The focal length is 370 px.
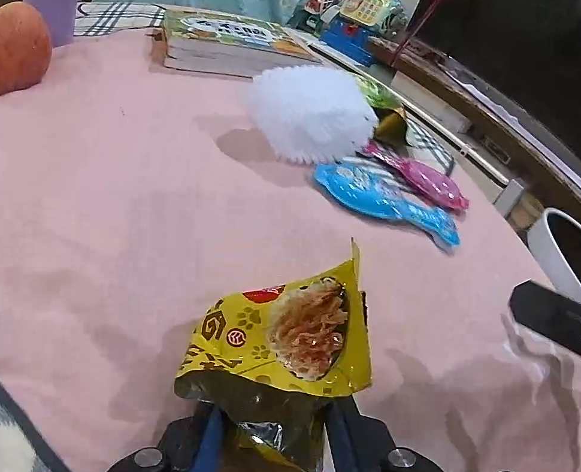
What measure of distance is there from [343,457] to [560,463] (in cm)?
16.3

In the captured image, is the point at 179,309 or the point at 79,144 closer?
the point at 179,309

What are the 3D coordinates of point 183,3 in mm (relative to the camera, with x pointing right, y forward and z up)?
(-407, 1240, 964)

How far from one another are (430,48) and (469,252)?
132.8 centimetres

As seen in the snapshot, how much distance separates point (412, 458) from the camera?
0.230 feet

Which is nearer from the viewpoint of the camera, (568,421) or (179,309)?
(179,309)

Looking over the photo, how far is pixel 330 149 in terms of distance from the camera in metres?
0.239

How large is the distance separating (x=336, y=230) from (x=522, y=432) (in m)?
0.150

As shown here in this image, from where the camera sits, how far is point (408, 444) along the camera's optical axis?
12.2cm

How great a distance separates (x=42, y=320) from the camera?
11.1 centimetres

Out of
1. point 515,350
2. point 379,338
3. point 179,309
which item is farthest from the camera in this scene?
point 515,350

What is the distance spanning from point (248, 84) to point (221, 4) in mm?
1328

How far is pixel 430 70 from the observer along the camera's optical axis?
1.152 metres

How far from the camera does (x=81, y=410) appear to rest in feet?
0.309

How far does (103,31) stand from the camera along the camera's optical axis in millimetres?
375

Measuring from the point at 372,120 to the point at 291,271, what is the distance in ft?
0.425

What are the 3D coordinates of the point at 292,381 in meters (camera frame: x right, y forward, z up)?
(0.001, 0.089, -0.037)

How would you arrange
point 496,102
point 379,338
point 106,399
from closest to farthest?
1. point 106,399
2. point 379,338
3. point 496,102

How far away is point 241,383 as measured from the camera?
0.297 feet

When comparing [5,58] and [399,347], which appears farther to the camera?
[5,58]

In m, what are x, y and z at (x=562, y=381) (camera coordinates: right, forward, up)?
(0.182, 0.181, -0.086)

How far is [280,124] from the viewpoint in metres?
0.221

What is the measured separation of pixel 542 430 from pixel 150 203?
0.242 meters
